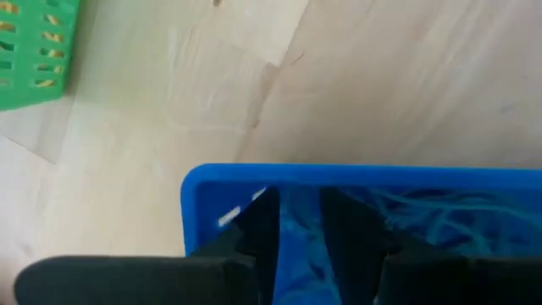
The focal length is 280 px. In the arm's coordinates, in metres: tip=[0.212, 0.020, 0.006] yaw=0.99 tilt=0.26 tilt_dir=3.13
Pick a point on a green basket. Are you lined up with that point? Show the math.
Green basket: at (36, 20)
Going straight down, the gripper lands at: (300, 192)
Offset right in the picture ≈ -0.107 m
Offset up in the picture ≈ 0.075 m
Picture right, in the arm's axes = (cos(yaw), sin(yaw)) = (cos(0.99), sin(0.99)) = (0.549, 0.836)
Picture up, in the arm's axes = (-sin(yaw), cos(yaw)) = (-0.836, 0.549)
Move = offset right × picture right + offset up × picture up = -0.107 × (0.549, 0.836) + 0.075 × (-0.836, 0.549) = (-0.121, -0.048) m
Goal = tip + move = (0.212, 0.020) + (-0.121, -0.048) = (0.091, -0.028) m
Distance to move = √((-0.121)² + (-0.048)²) = 0.130 m
Lined up (within 0.02 m)? 0.130 ≥ 0.02, so no
